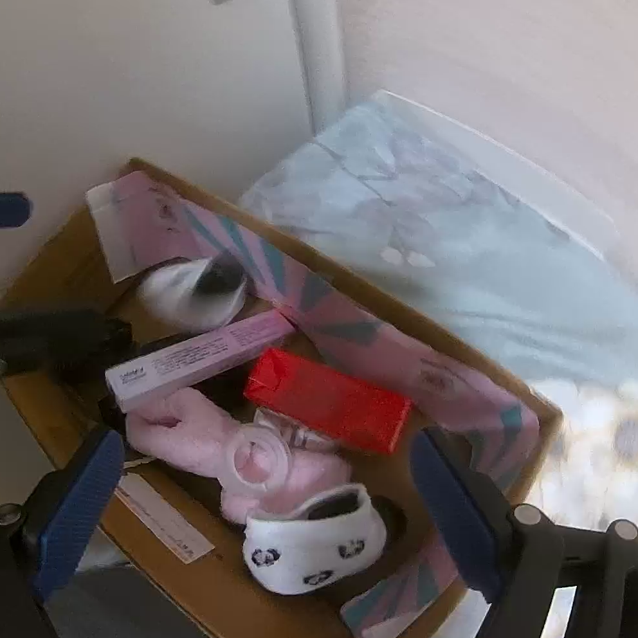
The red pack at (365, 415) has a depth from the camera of 7.4in.
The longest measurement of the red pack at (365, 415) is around 3.3in.
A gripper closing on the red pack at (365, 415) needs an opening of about 1.3in.
